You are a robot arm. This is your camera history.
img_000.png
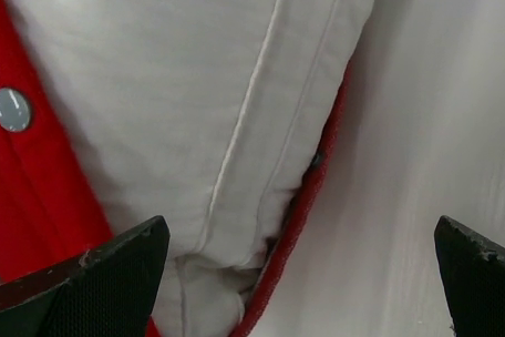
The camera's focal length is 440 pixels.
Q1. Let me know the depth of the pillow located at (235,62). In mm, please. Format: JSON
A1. {"value_mm": 163}

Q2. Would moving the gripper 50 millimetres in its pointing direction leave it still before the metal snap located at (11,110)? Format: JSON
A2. {"value": false}

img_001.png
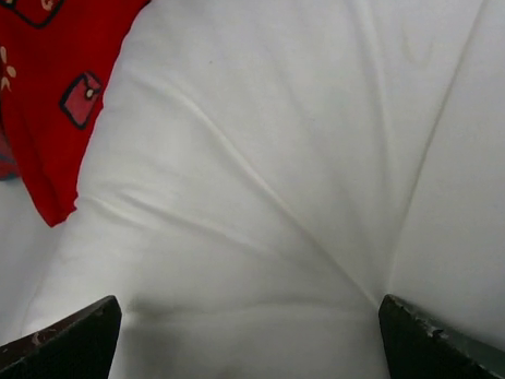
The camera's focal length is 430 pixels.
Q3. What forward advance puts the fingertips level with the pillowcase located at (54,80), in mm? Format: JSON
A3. {"value_mm": 278}

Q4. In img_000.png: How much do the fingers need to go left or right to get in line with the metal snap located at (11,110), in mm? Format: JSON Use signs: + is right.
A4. {"right_mm": -92}

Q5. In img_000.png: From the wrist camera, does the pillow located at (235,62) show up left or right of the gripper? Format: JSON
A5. {"value": "left"}

